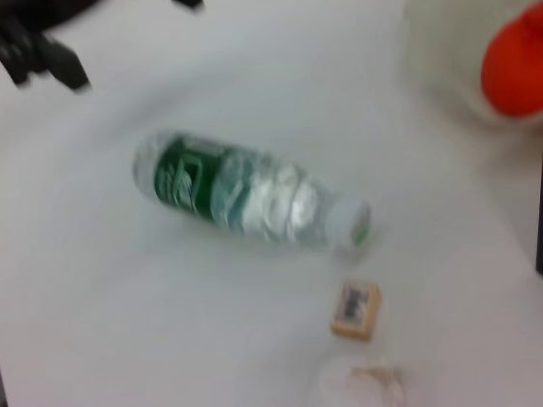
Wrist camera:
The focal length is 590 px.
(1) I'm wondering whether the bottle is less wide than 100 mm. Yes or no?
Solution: yes
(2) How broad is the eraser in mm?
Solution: 23 mm
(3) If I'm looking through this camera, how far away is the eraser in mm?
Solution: 346 mm
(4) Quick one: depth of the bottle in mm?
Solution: 384 mm
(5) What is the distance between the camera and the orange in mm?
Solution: 380 mm
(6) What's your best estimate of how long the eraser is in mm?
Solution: 34 mm
